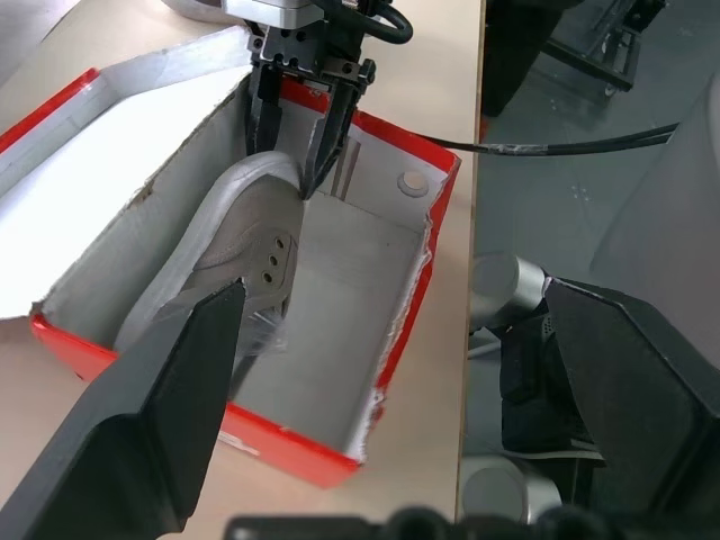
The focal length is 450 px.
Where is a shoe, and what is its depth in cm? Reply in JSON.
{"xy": [243, 230], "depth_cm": 21.2}
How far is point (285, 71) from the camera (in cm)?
23.7
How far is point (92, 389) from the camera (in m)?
0.063
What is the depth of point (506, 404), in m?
0.399
